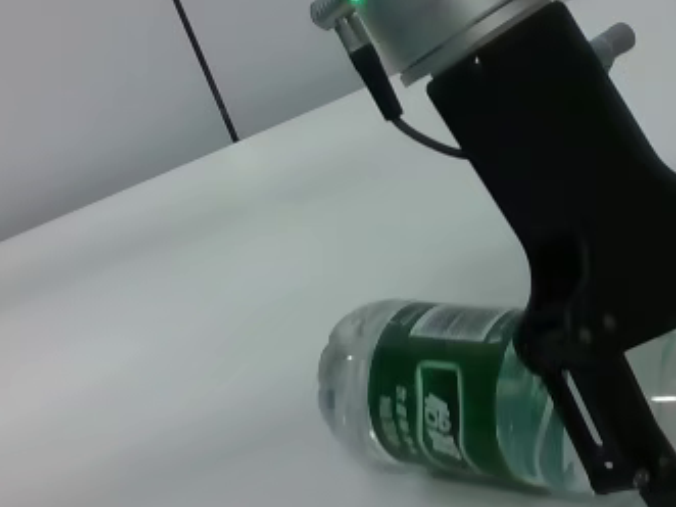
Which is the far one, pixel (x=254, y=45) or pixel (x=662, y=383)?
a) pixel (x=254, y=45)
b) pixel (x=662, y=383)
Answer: a)
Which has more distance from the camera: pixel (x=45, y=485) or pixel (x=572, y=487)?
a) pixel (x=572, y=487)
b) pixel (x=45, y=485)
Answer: b)
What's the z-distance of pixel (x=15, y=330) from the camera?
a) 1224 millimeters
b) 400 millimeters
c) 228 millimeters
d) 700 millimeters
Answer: d)
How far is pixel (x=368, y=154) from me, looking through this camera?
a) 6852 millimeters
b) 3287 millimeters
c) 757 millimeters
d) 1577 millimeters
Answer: c)
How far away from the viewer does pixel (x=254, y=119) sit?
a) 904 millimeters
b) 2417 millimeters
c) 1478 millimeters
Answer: a)
